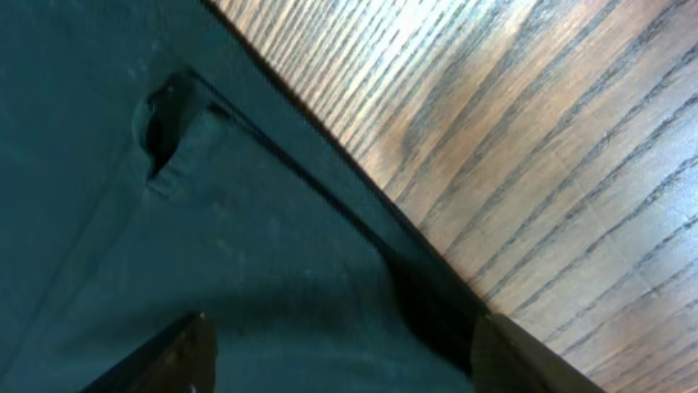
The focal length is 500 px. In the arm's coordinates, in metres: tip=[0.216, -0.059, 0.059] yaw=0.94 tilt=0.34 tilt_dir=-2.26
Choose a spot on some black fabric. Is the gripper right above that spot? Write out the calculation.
Black fabric: at (52, 243)
Going straight down, the gripper lands at: (417, 186)
Gap right in the image ≈ -0.174 m
Gap up in the image ≈ -0.064 m
Image right, in the arm's axes = (cos(yaw), sin(yaw)) = (cos(0.94), sin(0.94)) = (0.590, 0.808)
Image up, in the arm's axes = (-sin(yaw), cos(yaw)) = (-0.808, 0.590)
Move = gap right · image right + gap up · image up = -0.174 · (0.590, 0.808) + (-0.064) · (-0.808, 0.590) = (-0.051, -0.178) m
New position = tip + move = (0.216, -0.059) + (-0.051, -0.178) = (0.165, -0.237) m
Length of the move = √((-0.051)² + (-0.178)²) = 0.185 m
Lined up (within 0.02 m)? 0.185 ≥ 0.02, so no
